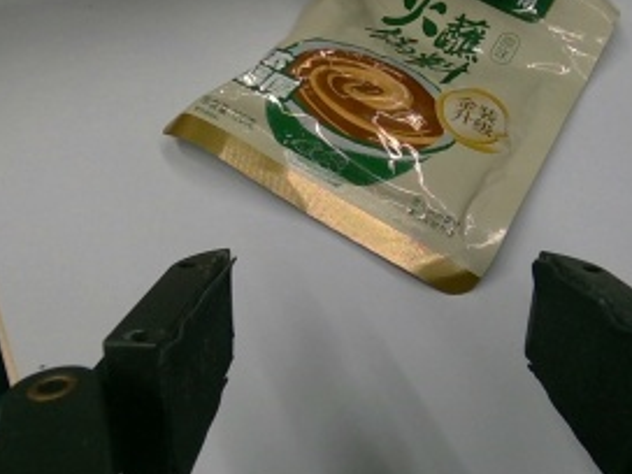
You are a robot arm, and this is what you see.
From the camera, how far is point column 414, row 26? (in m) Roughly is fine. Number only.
0.21
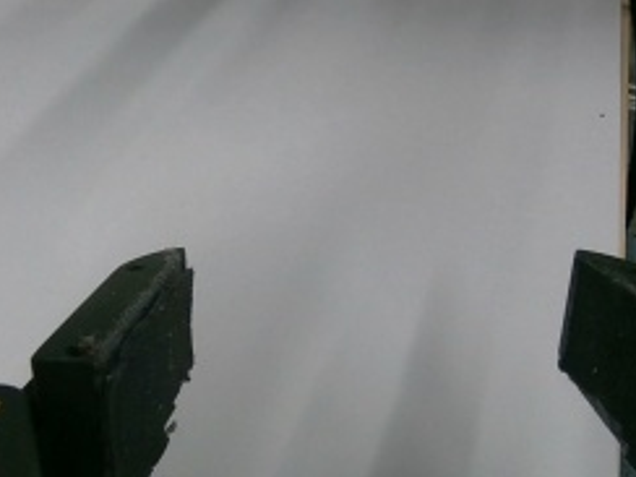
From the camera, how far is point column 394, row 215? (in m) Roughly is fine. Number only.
0.19
